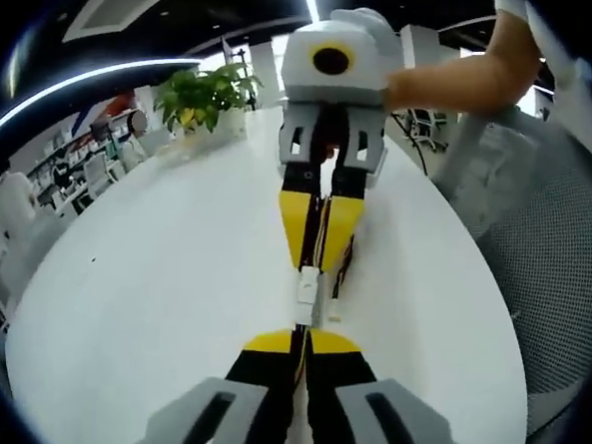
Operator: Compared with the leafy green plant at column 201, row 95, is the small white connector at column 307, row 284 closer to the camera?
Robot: yes
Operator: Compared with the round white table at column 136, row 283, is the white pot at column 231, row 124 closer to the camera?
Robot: no
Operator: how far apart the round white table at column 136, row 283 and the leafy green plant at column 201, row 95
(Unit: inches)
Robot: around 23.2 inches
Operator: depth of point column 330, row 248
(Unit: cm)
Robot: around 12.5 centimetres
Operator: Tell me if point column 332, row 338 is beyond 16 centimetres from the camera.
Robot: no
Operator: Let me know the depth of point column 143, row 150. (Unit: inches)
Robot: around 46.1 inches
